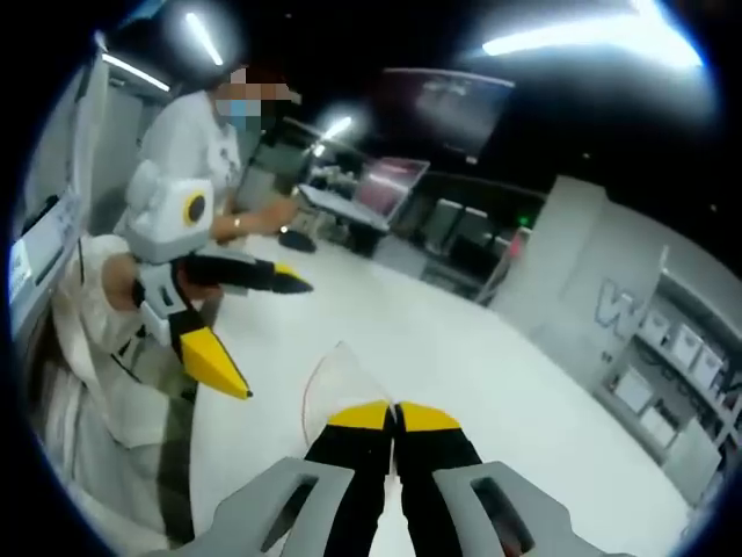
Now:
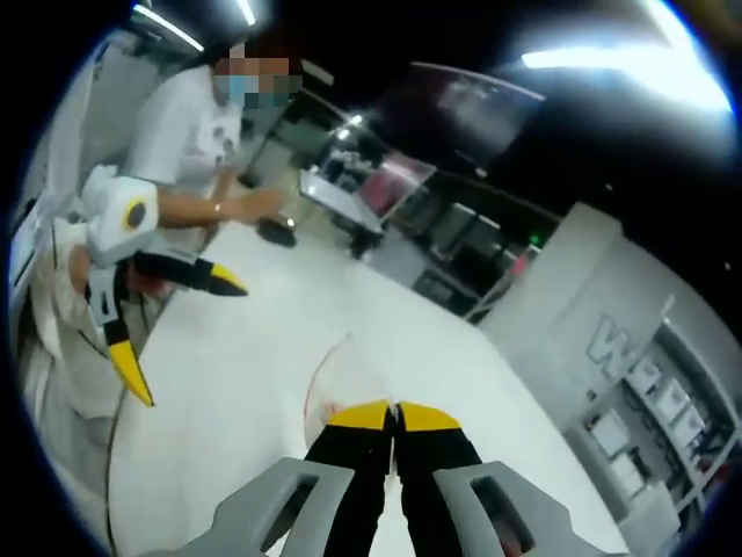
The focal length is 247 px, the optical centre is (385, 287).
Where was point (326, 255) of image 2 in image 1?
[343, 258]
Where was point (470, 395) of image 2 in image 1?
[501, 361]
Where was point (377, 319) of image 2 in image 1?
[405, 305]
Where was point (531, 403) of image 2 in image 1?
[554, 367]
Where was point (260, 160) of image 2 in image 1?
[244, 188]
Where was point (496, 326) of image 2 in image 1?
[505, 307]
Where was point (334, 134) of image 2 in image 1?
[310, 151]
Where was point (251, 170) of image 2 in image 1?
[237, 199]
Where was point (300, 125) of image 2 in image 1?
[277, 148]
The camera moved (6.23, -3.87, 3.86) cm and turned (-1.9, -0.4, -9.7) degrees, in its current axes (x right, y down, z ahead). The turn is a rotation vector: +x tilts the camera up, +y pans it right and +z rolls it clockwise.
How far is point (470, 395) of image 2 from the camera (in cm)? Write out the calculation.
Same point in image 1: (501, 361)
Lens distortion: too large to triangulate
Estimated depth: about 50.9 cm
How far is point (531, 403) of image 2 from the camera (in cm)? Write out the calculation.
Same point in image 1: (554, 367)
Lens distortion: too large to triangulate
Estimated depth: about 74.7 cm
